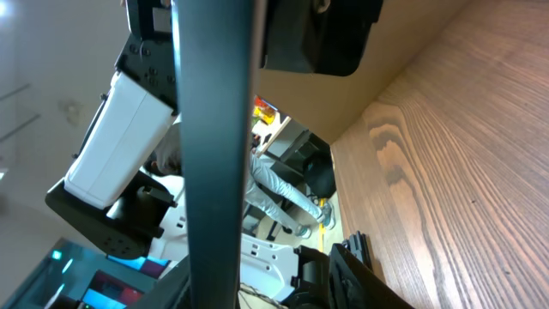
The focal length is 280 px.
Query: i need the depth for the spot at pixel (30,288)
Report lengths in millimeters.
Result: It's about 3227 millimeters away.
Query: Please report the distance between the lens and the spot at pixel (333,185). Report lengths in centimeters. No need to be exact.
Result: The camera is 237 centimeters from the spot at pixel (333,185).
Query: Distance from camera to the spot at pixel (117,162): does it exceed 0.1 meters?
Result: Yep
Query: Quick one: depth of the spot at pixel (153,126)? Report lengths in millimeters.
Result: 240 millimeters or so.
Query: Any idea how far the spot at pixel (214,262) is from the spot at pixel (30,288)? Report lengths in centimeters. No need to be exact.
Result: Just about 451 centimeters.
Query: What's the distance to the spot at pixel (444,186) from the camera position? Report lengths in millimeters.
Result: 449 millimeters, roughly.
